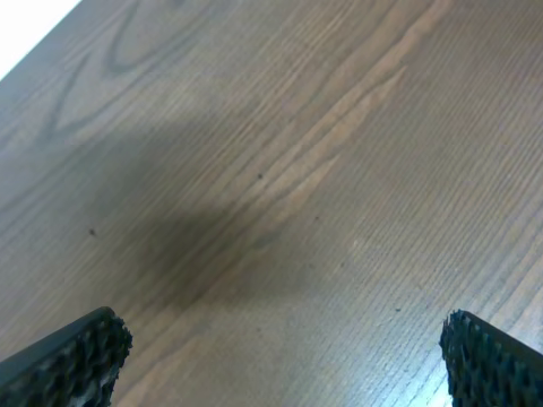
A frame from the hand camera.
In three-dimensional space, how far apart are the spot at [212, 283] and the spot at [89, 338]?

Around 20.8cm, point to point.

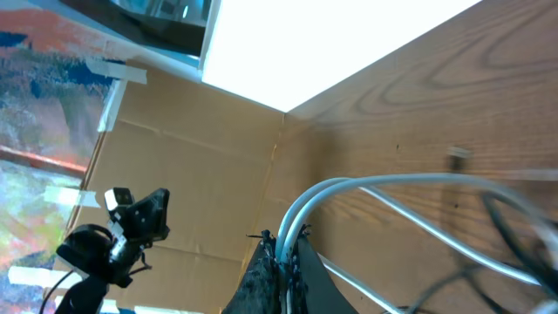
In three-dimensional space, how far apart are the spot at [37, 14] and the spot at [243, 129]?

Around 75.2cm, point to point.

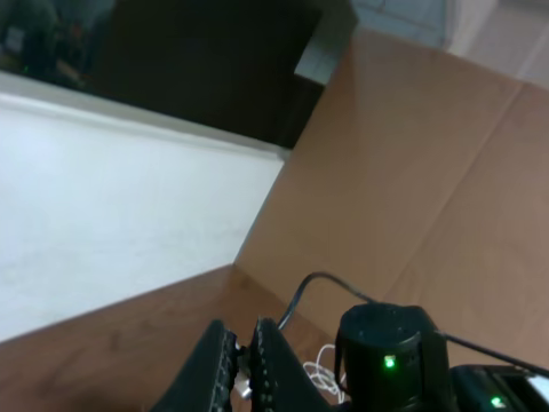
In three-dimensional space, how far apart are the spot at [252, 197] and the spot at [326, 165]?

Around 22.0cm, point to point.

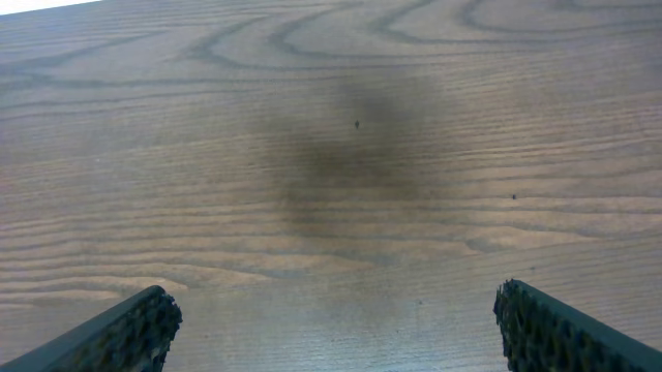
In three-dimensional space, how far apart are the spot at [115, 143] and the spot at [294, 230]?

Around 20.7cm, point to point.

